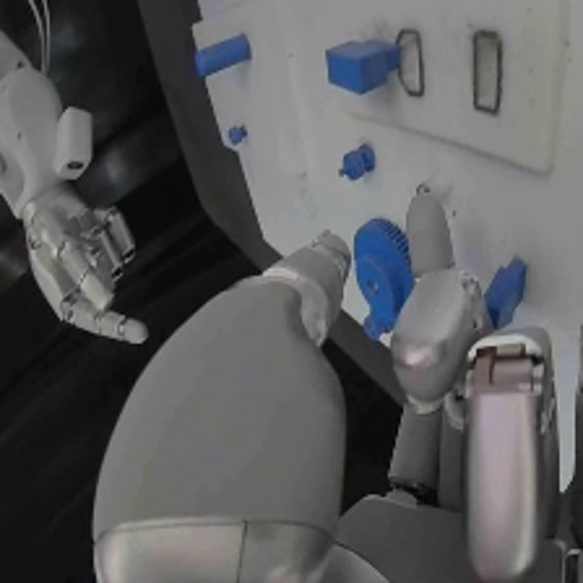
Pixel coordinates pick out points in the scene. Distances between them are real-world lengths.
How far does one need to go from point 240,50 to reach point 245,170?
166 millimetres

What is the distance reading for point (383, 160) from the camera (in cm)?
18.6

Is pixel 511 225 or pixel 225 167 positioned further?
pixel 225 167

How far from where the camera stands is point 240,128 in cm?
30.2

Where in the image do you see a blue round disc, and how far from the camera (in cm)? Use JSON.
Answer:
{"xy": [381, 264], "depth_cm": 20.4}

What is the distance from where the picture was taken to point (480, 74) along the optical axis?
0.339 feet

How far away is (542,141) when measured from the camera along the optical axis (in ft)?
0.31

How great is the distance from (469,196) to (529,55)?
6.4 cm

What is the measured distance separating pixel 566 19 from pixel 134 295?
1259mm

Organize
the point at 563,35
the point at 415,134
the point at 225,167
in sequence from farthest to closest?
the point at 225,167 → the point at 415,134 → the point at 563,35

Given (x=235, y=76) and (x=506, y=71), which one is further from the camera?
(x=235, y=76)

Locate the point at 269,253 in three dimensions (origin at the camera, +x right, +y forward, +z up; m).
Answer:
(-0.029, 0.458, 0.039)

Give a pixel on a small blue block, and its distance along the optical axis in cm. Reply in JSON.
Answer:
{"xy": [363, 66], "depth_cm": 12.4}

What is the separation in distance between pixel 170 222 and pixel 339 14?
1.13m

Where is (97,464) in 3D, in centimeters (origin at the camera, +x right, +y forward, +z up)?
(-48.1, 75.9, -32.1)

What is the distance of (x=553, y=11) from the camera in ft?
0.23

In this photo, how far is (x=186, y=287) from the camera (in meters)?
1.10

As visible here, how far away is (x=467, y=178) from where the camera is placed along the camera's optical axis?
139mm

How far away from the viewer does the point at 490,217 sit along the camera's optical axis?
0.14 meters
